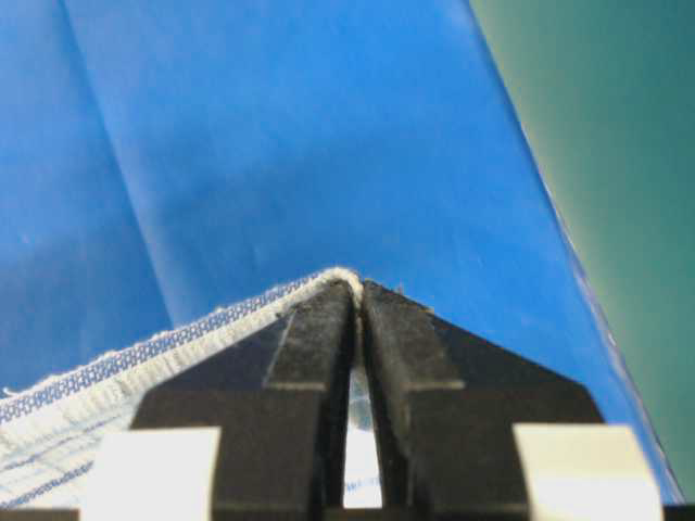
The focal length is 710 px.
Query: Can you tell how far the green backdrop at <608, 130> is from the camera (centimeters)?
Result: 31.3 centimeters.
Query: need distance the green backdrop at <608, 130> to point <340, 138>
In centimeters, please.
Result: 12.1 centimeters.
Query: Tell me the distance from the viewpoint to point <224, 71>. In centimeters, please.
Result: 29.4 centimeters.
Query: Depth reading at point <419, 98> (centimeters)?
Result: 30.8 centimeters.
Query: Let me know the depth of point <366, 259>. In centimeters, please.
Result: 28.7 centimeters.
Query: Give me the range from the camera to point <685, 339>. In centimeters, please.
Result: 30.0 centimeters.
